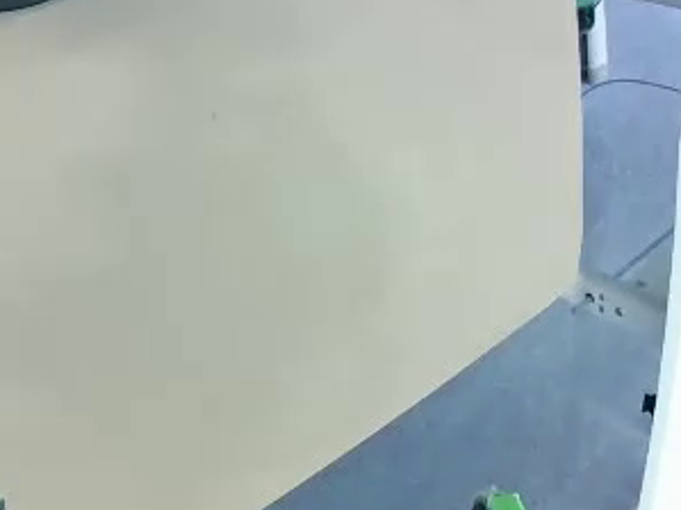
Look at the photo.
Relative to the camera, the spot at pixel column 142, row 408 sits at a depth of 30.9 cm.
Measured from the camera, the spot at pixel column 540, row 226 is 43.3 cm away.
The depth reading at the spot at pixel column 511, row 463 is 221.3 cm.
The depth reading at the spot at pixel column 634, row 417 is 263.5 cm.
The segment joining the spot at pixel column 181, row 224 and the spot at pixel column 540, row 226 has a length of 21.8 cm.
